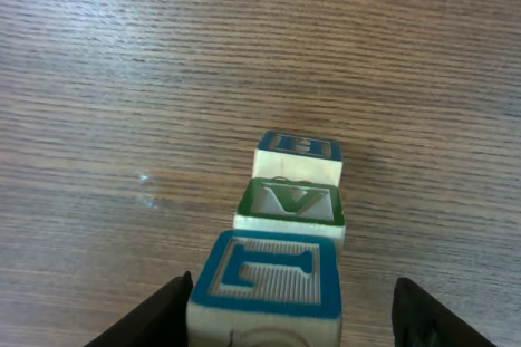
Question: How far is the fingertip position from the top cube? Answer in centimeters. A rough figure will do. Return JSON.
Answer: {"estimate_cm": 4}

